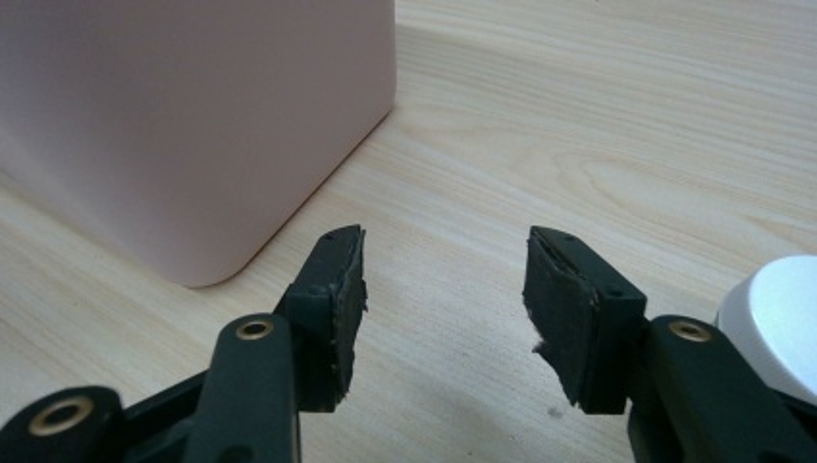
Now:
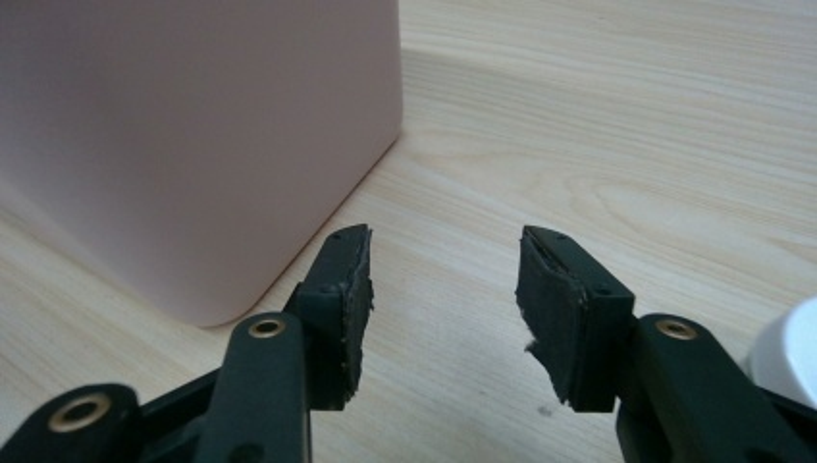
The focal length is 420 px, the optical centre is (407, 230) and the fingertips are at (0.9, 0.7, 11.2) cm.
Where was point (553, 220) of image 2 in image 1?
[541, 195]
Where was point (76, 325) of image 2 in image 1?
[65, 283]
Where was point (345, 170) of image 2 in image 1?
[336, 139]
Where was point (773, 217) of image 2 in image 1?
[752, 196]
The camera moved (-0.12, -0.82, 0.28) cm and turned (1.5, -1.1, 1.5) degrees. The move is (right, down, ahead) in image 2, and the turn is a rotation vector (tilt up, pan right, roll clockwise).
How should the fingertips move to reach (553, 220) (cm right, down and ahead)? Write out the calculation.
Match in image 1: (541, 195)
Lens distortion: small
With the camera's turn undone = (541, 195) rotated by (-1.5, 1.1, -1.5) degrees = (549, 202)
Shift in y = 202 - 220 = -18 px
Pixels from centre = 202 - 230 = -28 px
Depth = (focal length * move down - pixels from centre * move ahead) / shift = (420 * (-0.82) - (-28) * 0.28) / (-18) = (-344.4 - (-7.84)) / (-18) = -336.56 / (-18) = 18.7 cm
Right of the camera = (x - centre x) * depth / focal length = (553 - 407) * 18.7 / 420 = 6.5 cm
Down from the camera = (y - centre y) * depth / focal length = (220 - 230) * 18.7 / 420 = -0.4 cm
Offset = (right, down, depth) - fingertips = (6.5, -0.4, 18.7) - (0.9, 0.7, 11.2) = (5.6, -1.1, 7.5) cm
Between the fingers? no
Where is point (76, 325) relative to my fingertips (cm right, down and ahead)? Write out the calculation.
Match in image 1: (65, 283)
Lens distortion: small
With the camera's turn undone = (65, 283) rotated by (-1.5, 1.1, -1.5) degrees = (79, 302)
Shift in y = 302 - 325 = -23 px
Pixels from centre = 302 - 230 = 72 px
Depth = (focal length * move down - pixels from centre * move ahead) / shift = (420 * (-0.82) - 72 * 0.28) / (-23) = (-344.4 - 20.16) / (-23) = -364.56 / (-23) = 15.9 cm
Right of the camera ≈ -12.7 cm
Down from the camera ≈ 3.6 cm
Offset = (right, down, depth) - fingertips = (-12.7, 3.6, 15.9) - (0.9, 0.7, 11.2) = (-13.6, 2.9, 4.7) cm
Between the fingers? no
